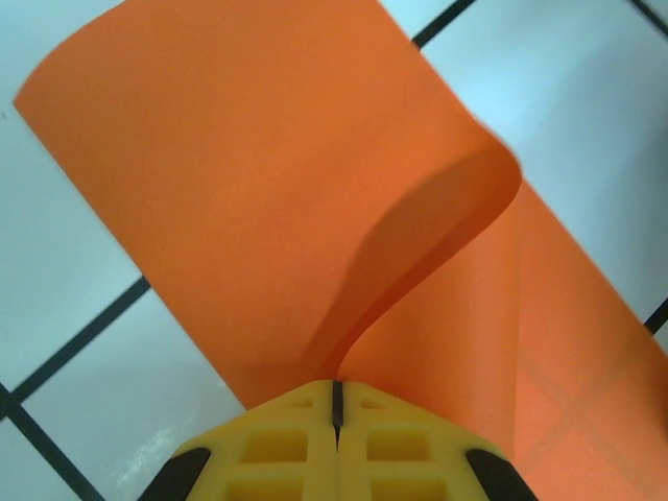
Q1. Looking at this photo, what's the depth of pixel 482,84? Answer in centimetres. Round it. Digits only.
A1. 12

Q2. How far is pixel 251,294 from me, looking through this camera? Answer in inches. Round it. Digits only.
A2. 4

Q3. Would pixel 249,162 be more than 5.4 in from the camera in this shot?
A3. No

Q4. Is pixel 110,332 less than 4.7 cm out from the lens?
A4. No

